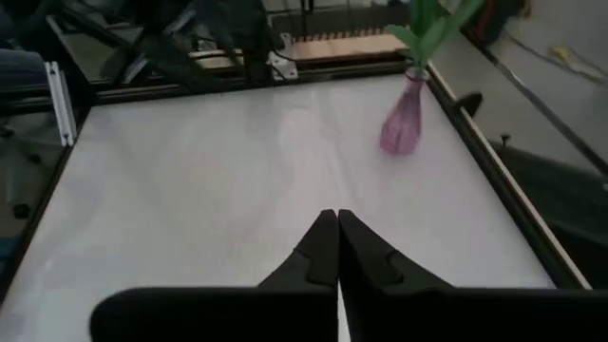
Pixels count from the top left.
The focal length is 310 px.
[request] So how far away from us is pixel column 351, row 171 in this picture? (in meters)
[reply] Approximately 0.537 meters
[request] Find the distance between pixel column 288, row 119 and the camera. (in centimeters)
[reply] Approximately 62.3 centimeters
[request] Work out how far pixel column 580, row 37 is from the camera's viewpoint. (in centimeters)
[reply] Approximately 244.9 centimeters
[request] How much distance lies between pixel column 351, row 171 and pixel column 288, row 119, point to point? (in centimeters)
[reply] Approximately 18.0 centimeters
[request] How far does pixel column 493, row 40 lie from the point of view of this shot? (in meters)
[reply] Approximately 2.315 meters
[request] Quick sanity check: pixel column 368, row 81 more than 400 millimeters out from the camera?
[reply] Yes
